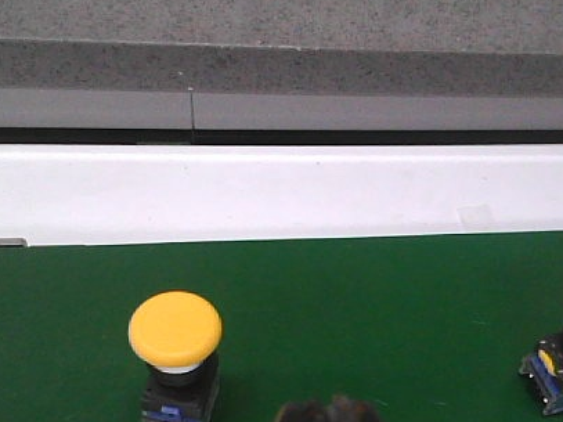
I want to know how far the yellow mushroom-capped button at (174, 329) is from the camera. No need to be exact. 29 centimetres.
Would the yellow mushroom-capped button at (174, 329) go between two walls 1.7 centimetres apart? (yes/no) No.
